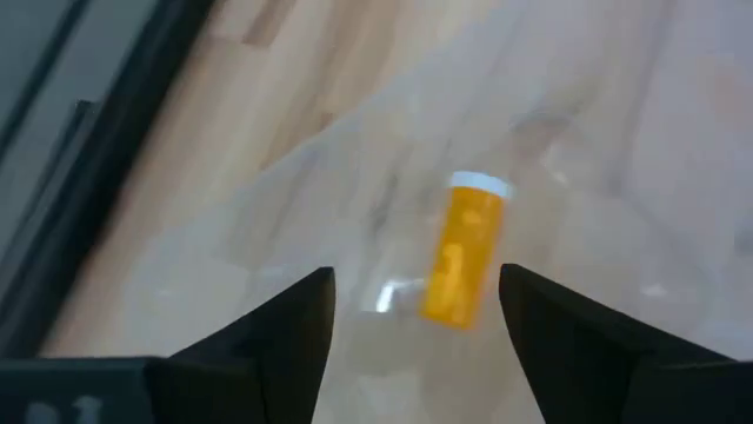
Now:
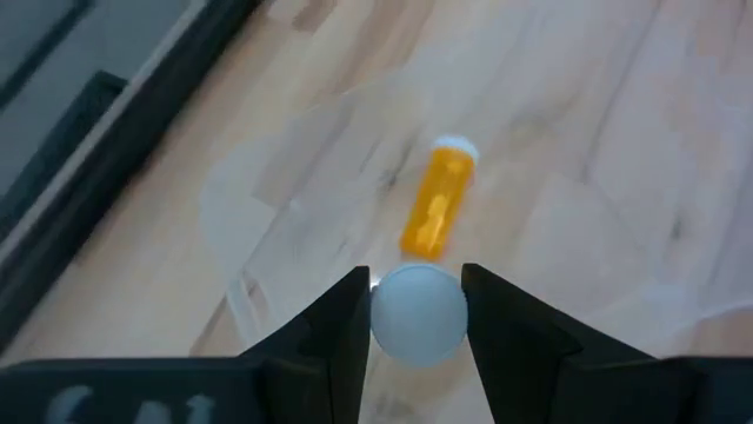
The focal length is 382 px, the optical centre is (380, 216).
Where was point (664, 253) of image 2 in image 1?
[731, 274]
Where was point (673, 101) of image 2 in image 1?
[725, 70]
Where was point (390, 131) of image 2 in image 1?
[370, 157]
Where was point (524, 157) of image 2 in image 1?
[537, 169]
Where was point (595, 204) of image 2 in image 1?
[634, 219]
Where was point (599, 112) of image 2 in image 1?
[627, 98]
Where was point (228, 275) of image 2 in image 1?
hidden
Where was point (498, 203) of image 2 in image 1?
[511, 232]
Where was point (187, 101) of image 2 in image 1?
[139, 152]
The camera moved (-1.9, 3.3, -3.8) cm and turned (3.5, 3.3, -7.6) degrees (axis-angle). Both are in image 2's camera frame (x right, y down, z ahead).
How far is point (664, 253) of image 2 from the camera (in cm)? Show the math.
Match in image 1: (731, 274)
Lens distortion: small
With the camera's turn undone = (731, 274) rotated by (-3.5, -3.3, 7.6) degrees = (685, 338)
Parallax in y = 338 - 253 = 85 px
Pixels from centre = 338 - 216 = 122 px
Depth = (focal length * move down - pixels from centre * move ahead) / parallax = (382 * 3.3 - 122 * (-3.8)) / 85 = (1260.6 - (-463.6)) / 85 = 1724.2 / 85 = 20.3 cm
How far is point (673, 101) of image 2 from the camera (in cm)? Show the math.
Match in image 1: (725, 70)
Lens distortion: small
With the camera's turn undone = (725, 70) rotated by (-3.5, -3.3, 7.6) degrees = (695, 144)
Parallax in y = 144 - 101 = 43 px
Pixels from centre = 144 - 216 = -72 px
Depth = (focal length * move down - pixels from centre * move ahead) / parallax = (382 * 3.3 - (-72) * (-3.8)) / 43 = (1260.6 - 273.6) / 43 = 987 / 43 = 23.0 cm
